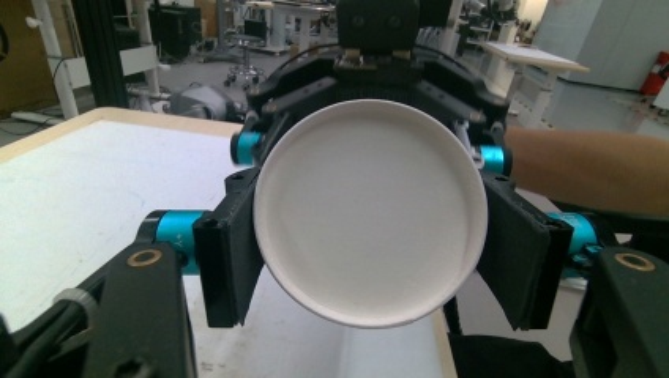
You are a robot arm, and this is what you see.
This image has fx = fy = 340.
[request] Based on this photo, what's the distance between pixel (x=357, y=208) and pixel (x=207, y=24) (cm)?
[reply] 453.4 centimetres.
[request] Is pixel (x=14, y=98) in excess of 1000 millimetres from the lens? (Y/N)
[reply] Y.
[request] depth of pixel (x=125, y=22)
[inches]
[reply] 96.2 inches.
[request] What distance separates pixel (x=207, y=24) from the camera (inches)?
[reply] 154.7 inches.
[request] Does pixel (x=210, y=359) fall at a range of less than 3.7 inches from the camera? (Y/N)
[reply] N.
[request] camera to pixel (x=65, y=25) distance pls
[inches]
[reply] 73.5 inches.
